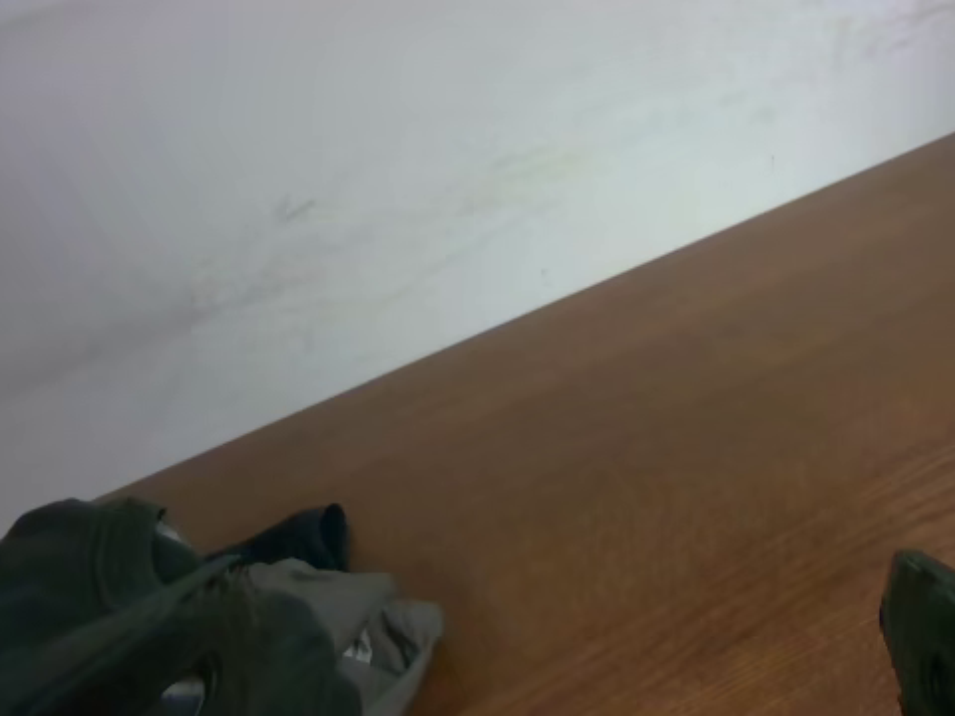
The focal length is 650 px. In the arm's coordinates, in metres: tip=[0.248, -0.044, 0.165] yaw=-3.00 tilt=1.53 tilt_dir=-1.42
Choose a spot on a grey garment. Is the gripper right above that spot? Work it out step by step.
Grey garment: at (384, 629)
Going straight down, the gripper lands: below the image
Gap right in the image ≈ -0.140 m
Gap up in the image ≈ 0.140 m
Image right, in the arm's axes = (cos(yaw), sin(yaw)) = (cos(-3.00), sin(-3.00)) = (-0.990, -0.141)
Image up, in the arm's axes = (-sin(yaw), cos(yaw)) = (0.141, -0.990)
Move = gap right * image right + gap up * image up = -0.140 * (-0.990, -0.141) + 0.140 * (0.141, -0.990) = (0.158, -0.119) m
Goal = tip + move = (0.248, -0.044) + (0.158, -0.119) = (0.406, -0.163) m
Distance to move = sqrt(0.158^2 + (-0.119)^2) = 0.198 m
Lined up (within 0.02 m)? 0.198 >= 0.02, so no
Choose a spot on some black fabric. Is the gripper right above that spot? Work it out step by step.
Black fabric: at (305, 537)
Going straight down, the gripper lands: below the image
Gap right in the image ≈ -0.223 m
Gap up in the image ≈ 0.231 m
Image right, in the arm's axes = (cos(yaw), sin(yaw)) = (cos(-3.00), sin(-3.00)) = (-0.990, -0.141)
Image up, in the arm's axes = (-sin(yaw), cos(yaw)) = (0.141, -0.990)
Move = gap right * image right + gap up * image up = -0.223 * (-0.990, -0.141) + 0.231 * (0.141, -0.990) = (0.253, -0.197) m
Goal = tip + move = (0.248, -0.044) + (0.253, -0.197) = (0.501, -0.241) m
Distance to move = sqrt(0.253^2 + (-0.197)^2) = 0.321 m
Lined up (within 0.02 m)? 0.321 >= 0.02, so no
